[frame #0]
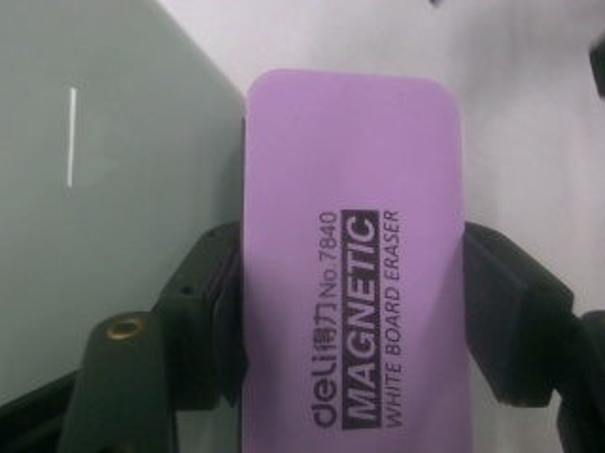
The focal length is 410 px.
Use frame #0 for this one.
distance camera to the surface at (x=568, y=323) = 6 cm
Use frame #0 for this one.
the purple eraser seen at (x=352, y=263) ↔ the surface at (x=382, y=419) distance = 3 cm
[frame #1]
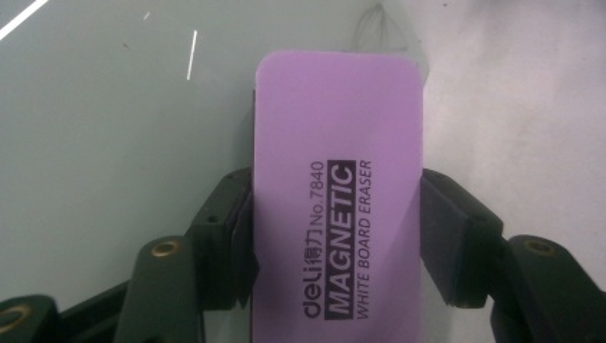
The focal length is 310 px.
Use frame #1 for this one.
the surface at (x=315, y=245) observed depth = 8 cm
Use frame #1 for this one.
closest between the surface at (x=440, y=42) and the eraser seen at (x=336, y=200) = the eraser seen at (x=336, y=200)
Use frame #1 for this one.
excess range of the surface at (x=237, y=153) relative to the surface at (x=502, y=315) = 5 cm
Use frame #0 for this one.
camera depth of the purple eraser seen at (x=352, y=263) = 8 cm
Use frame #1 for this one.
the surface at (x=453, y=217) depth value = 7 cm
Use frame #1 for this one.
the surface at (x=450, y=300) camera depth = 7 cm
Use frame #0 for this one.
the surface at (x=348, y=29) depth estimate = 25 cm
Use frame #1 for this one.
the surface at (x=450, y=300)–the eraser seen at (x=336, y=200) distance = 4 cm
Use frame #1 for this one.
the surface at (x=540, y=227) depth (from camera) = 14 cm
